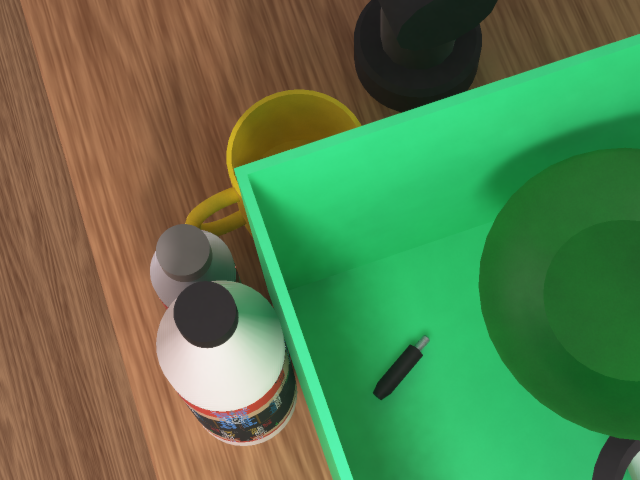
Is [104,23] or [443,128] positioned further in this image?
[104,23]

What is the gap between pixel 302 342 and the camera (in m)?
0.571

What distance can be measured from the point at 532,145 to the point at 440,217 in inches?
3.57

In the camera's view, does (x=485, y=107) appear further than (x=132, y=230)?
No

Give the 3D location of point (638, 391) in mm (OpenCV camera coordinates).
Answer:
(161, 77, 630)

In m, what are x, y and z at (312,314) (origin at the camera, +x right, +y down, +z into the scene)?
(-0.005, 0.048, 0.799)

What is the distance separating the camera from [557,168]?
0.666 metres

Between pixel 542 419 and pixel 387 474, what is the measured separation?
10.2 cm

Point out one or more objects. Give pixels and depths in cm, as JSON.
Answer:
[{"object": "bottle", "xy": [228, 361], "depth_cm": 61.8}]

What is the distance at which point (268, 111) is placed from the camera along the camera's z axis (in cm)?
77.9

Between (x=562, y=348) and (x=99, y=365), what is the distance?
2.986ft

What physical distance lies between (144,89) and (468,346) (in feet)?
0.927

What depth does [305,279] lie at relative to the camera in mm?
794

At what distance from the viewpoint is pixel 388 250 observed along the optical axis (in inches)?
31.34

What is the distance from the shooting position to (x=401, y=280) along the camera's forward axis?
0.804 meters

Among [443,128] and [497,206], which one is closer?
[443,128]

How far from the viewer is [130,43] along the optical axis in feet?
2.843

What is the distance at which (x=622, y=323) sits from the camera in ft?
2.124
